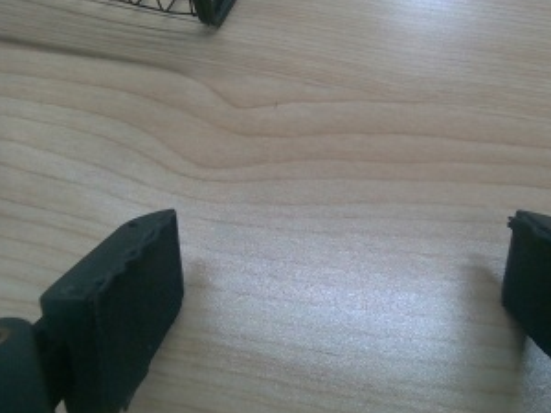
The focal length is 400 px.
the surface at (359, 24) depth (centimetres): 15.2
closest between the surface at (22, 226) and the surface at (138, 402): surface at (138, 402)
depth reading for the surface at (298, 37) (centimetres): 15.0
